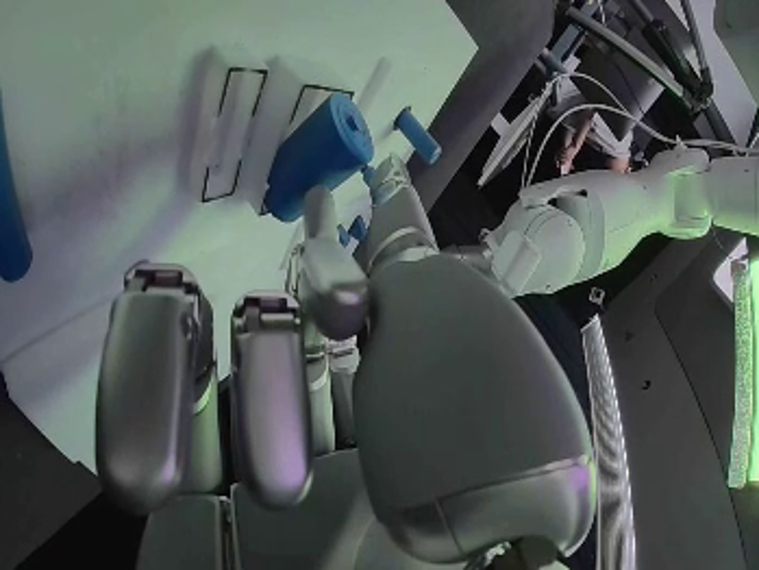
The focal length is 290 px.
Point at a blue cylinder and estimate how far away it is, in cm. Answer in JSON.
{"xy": [333, 144], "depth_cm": 11.7}
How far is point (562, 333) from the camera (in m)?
2.288
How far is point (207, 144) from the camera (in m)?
0.100
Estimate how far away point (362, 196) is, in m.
0.285
